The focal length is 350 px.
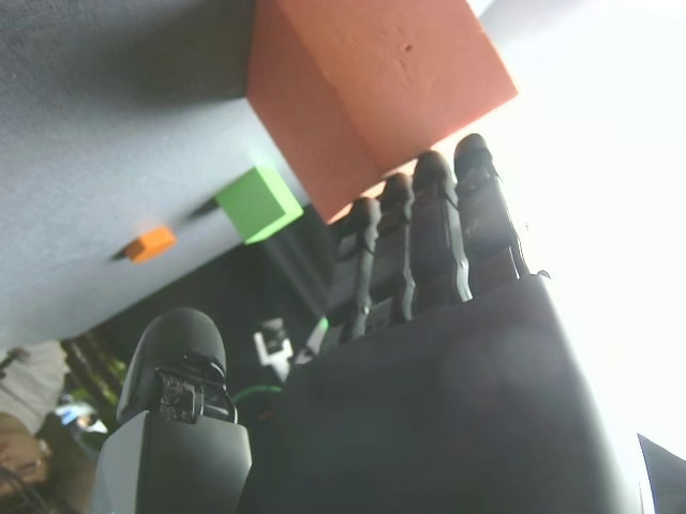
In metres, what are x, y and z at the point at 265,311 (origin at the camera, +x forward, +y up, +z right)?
(0.869, -0.093, -0.250)

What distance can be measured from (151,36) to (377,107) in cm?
10.3

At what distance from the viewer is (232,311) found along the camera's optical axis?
856 mm

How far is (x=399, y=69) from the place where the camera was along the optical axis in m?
0.17

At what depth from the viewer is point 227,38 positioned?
182 millimetres

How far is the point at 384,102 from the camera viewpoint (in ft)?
0.55

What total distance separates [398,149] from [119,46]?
12.6 centimetres

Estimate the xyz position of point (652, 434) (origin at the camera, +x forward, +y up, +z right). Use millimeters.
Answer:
(680, -316, 559)

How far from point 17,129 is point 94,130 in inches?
1.42

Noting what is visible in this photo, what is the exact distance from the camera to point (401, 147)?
16.7 centimetres

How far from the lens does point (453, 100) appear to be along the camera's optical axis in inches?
7.22

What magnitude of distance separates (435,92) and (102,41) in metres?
0.15

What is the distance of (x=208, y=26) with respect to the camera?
16.7 centimetres

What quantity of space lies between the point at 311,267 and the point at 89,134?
0.71 m

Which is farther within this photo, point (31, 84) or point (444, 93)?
point (444, 93)

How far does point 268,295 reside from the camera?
2.852 ft

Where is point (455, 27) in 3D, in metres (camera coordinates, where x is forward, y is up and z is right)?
(0.188, 0.132, 0.047)

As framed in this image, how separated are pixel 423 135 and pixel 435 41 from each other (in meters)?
0.06

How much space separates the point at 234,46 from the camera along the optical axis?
191 millimetres
